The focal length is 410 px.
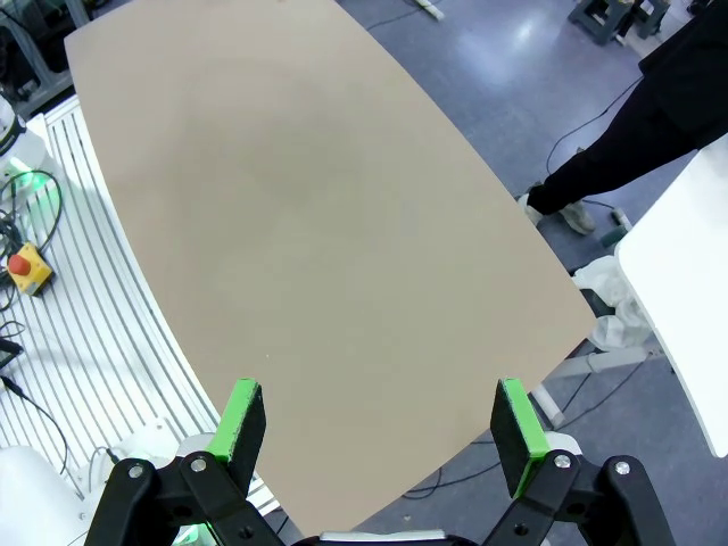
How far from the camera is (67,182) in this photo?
0.73 metres

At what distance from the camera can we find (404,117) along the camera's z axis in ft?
2.34

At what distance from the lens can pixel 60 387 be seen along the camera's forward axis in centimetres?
61.7

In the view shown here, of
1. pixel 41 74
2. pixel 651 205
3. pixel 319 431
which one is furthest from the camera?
pixel 651 205

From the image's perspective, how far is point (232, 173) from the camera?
0.63 metres

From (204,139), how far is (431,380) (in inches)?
21.49

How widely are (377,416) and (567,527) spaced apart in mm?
1456

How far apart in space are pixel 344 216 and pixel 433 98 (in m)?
1.50

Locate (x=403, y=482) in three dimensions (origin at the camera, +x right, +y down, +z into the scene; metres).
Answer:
(0.052, 0.287, 0.543)

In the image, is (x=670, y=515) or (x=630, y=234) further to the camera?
(x=670, y=515)

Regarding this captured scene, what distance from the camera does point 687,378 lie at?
0.67 meters

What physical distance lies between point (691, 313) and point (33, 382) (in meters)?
1.39

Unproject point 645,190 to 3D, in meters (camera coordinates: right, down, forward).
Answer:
(1.603, -0.531, 1.945)

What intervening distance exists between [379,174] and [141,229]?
15.79 inches

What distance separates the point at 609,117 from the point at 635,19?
166.0cm

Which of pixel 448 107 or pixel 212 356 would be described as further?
pixel 448 107

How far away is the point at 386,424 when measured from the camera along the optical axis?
56.3cm

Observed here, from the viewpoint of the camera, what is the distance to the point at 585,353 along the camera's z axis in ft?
4.50

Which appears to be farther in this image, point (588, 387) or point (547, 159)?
point (547, 159)

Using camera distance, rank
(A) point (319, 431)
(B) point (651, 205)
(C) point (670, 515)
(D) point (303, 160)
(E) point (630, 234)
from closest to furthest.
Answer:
(A) point (319, 431) → (D) point (303, 160) → (E) point (630, 234) → (C) point (670, 515) → (B) point (651, 205)

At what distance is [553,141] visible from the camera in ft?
6.26

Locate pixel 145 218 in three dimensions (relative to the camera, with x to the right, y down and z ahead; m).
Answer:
(-0.357, -0.103, 0.592)

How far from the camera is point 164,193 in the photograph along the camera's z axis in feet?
2.00
